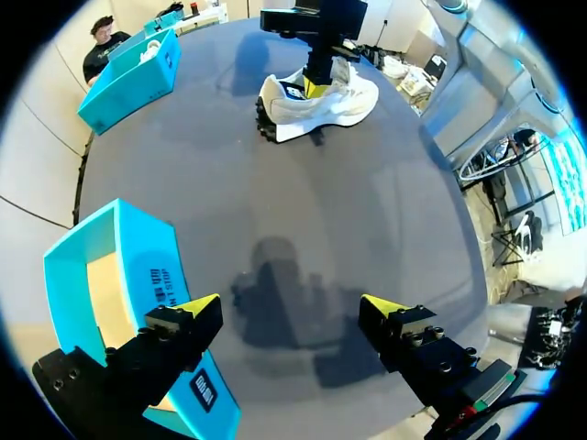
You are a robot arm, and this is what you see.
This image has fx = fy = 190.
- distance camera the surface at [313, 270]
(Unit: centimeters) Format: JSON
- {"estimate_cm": 29.1}
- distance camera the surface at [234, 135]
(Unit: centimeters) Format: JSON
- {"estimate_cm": 34.0}
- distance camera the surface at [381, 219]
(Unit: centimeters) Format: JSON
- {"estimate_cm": 31.8}
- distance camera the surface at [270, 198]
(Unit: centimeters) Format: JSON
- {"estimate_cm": 31.3}
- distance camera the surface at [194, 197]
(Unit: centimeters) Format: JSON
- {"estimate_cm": 30.5}
